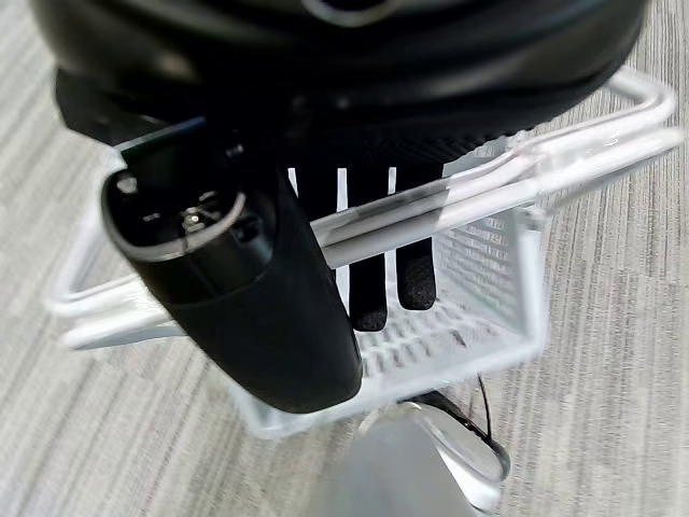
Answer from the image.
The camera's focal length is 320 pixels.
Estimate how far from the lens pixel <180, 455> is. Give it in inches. 22.2
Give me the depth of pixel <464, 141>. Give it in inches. 2.4
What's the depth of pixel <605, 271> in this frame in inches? 25.8
